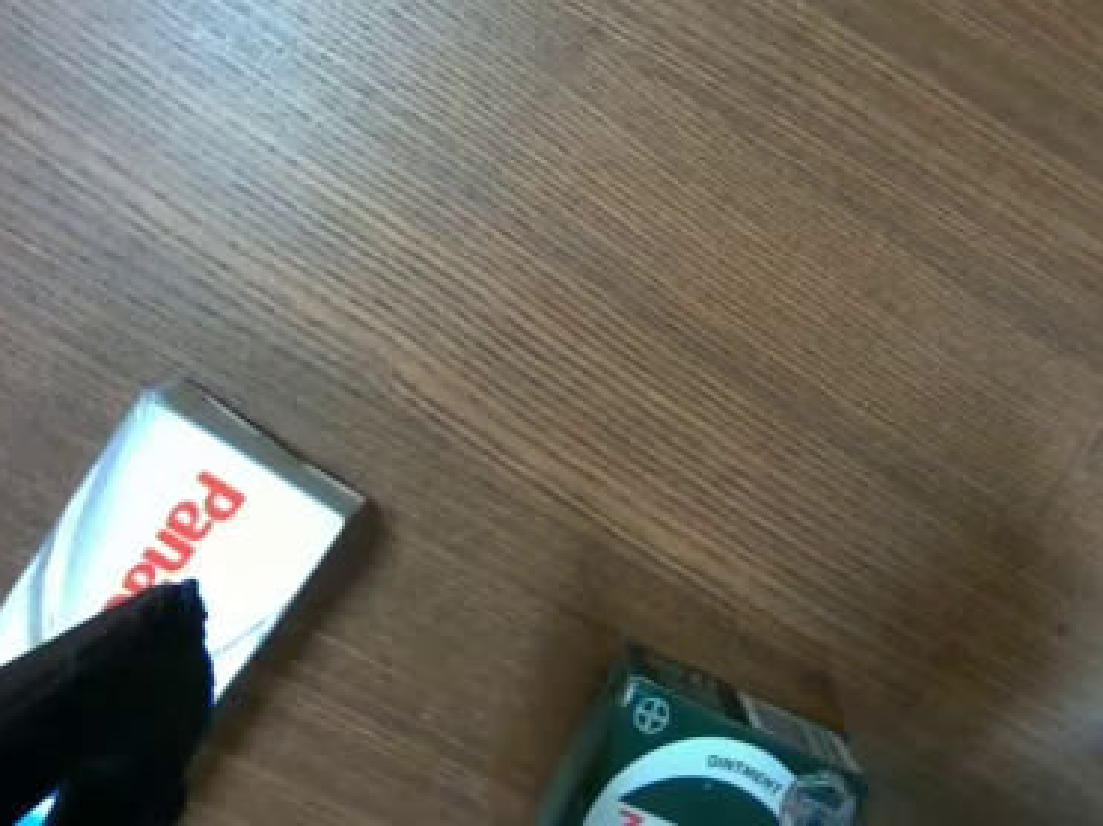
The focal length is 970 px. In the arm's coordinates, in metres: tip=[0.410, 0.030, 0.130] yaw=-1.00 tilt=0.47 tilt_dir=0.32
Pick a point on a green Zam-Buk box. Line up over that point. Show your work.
Green Zam-Buk box: pixel (688, 756)
Spot straight below the gripper: (606, 428)
Gap right in the image ≈ 0.017 m
Gap up in the image ≈ -0.069 m
Image right, in the arm's axes = (cos(yaw), sin(yaw)) = (cos(-1.00), sin(-1.00)) = (0.540, -0.841)
Image up, in the arm's axes = (-sin(yaw), cos(yaw)) = (0.841, 0.540)
Move = gap right × image right + gap up × image up = 0.017 × (0.540, -0.841) + (-0.069) × (0.841, 0.540) = (-0.049, -0.052) m
Goal = tip + move = (0.410, 0.030) + (-0.049, -0.052) = (0.361, -0.022) m
Length of the move = √((-0.049)² + (-0.052)²) = 0.071 m
Already lined up (within 0.02 m)? 0.071 ≥ 0.02, so no
